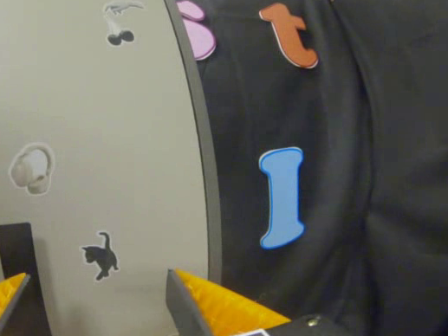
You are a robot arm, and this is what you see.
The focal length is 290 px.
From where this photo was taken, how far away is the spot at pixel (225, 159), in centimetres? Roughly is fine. The depth is 76 cm.
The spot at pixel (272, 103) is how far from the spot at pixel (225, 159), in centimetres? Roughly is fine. About 24 cm.
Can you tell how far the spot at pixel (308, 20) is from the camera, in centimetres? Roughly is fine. Looks like 87 cm.
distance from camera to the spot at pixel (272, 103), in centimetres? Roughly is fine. About 80 cm.
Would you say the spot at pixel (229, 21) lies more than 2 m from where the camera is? No
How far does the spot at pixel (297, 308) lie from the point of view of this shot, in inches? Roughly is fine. 36 in or so.
